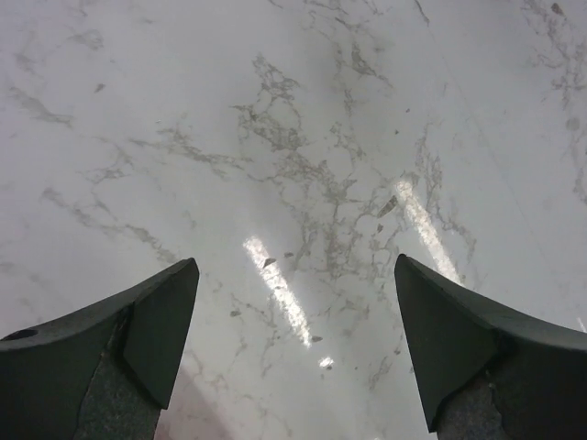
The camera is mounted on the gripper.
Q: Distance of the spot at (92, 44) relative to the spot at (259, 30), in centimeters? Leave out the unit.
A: 15.6
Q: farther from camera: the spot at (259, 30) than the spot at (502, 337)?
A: Yes.
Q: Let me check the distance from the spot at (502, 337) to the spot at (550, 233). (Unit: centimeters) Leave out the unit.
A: 34.8
